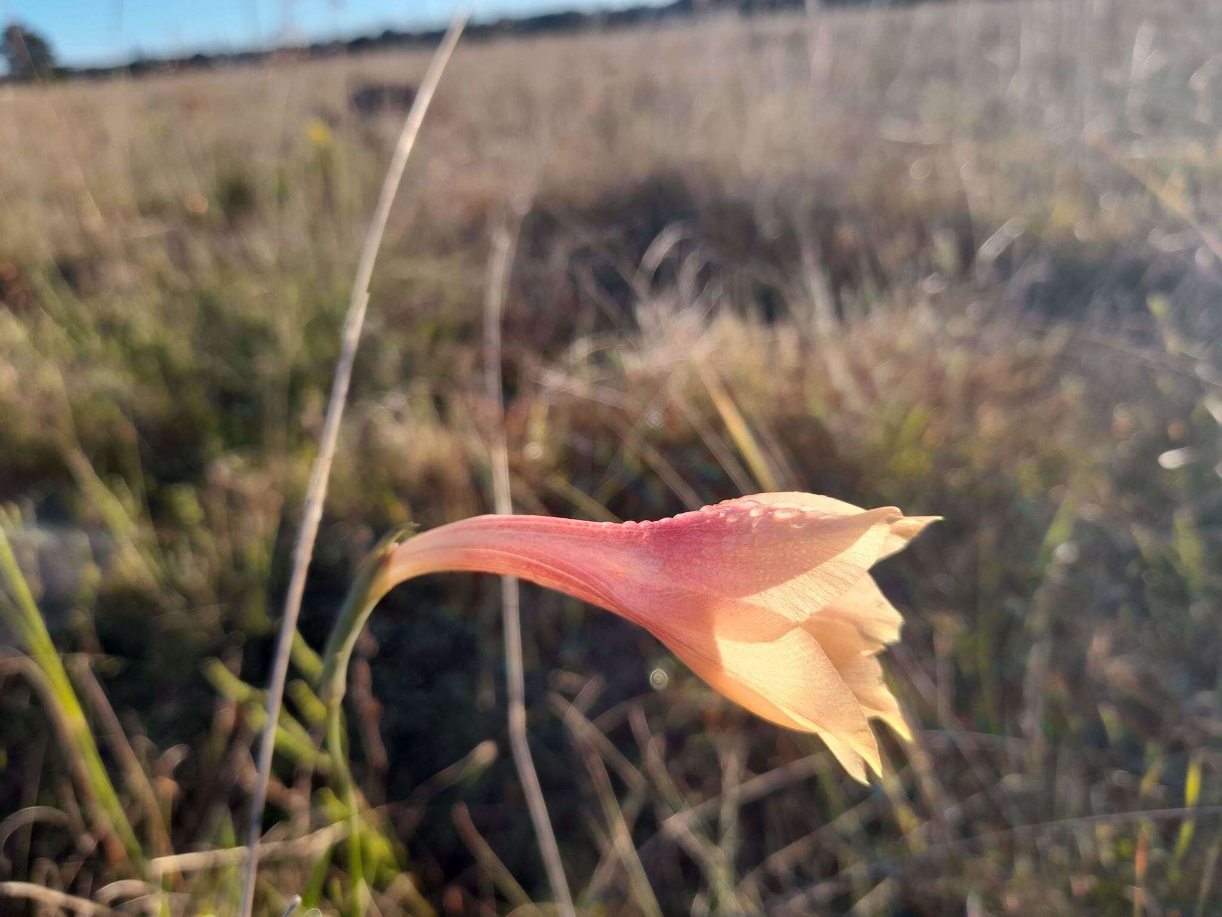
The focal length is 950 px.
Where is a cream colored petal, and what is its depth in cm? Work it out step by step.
Location: (786, 689)
Endpoints: (659, 634), (881, 762)
Size in pixels = √((881 − 659)² + (762 − 634)²) = 256 px
Actual size ≈ 3.1 cm
Depth = focal length × actual size ÷ size in pixels = 950 × 3.1 ÷ 256 = 11.5 cm
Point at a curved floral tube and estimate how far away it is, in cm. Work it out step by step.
Location: (705, 596)
Endpoints: (383, 547), (901, 625)
Size in pixels = √((901 − 383)² + (625 − 547)²) = 524 px
Actual size ≈ 6.7 cm
Depth = focal length × actual size ÷ size in pixels = 950 × 6.7 ÷ 524 = 12.1 cm
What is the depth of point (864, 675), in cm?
13.2
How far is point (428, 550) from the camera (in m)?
0.139
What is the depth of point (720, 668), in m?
0.120
